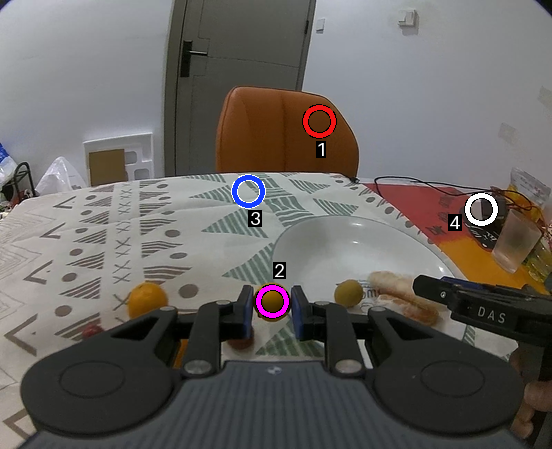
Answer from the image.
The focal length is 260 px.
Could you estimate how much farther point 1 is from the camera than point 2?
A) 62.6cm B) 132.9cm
A
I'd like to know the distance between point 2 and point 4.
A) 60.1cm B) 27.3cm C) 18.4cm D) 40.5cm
A
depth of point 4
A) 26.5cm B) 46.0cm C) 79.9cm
B
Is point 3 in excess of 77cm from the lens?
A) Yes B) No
B
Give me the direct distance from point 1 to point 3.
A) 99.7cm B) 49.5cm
B
